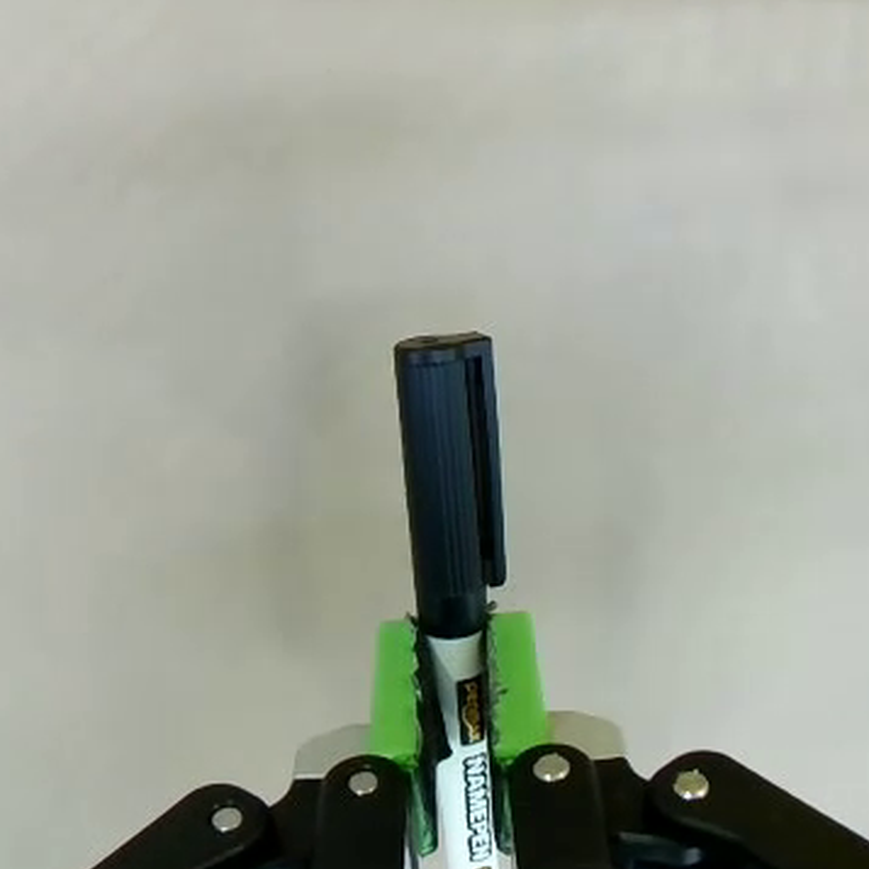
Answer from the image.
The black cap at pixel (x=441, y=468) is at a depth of 5.2 inches.
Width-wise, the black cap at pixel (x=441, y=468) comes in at 0.6 inches.
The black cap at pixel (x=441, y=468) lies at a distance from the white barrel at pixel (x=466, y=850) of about 2.9 inches.
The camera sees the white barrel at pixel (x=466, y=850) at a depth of 5.7 inches.
